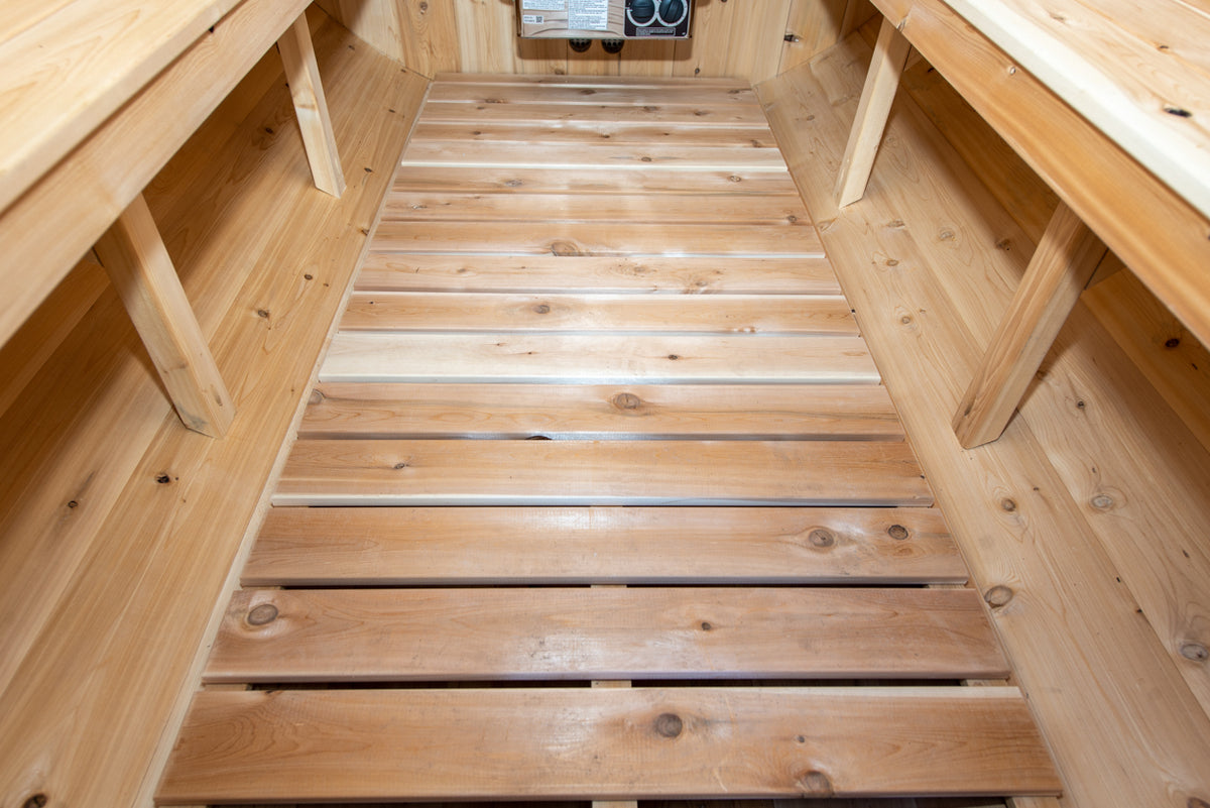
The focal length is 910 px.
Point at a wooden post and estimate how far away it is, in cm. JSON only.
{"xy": [1029, 326], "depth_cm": 94.2}
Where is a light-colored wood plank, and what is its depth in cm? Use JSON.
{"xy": [604, 636], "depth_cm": 89.2}
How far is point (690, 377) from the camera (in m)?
1.163
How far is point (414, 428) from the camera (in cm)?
108.6
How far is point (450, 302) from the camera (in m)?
1.274
